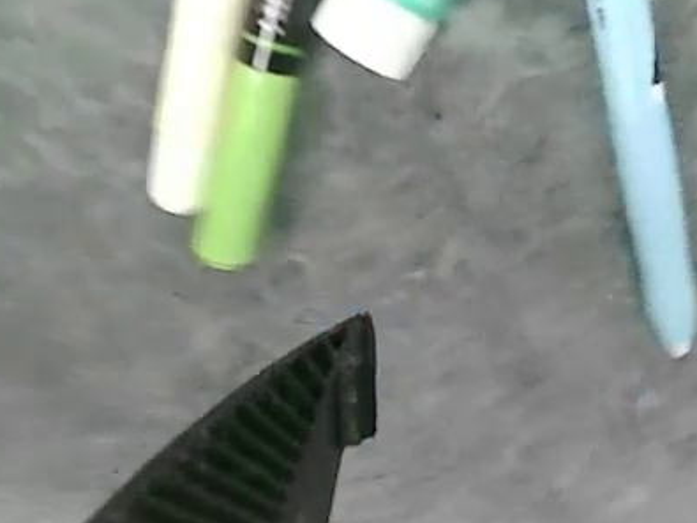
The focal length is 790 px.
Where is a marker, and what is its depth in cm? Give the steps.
Pixel: (262, 87)
Opposite edges: (245, 24), (307, 37)
Size in the image = sqrt((307 - 245)^2 + (37 - 24)^2) = 63 px
Physical size ≈ 1.2 cm
Depth = focal length * physical size / size in the image = 790 * 1.2 / 63 = 15.0 cm
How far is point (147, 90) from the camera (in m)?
0.157
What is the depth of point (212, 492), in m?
0.092
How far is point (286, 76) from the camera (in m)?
0.150
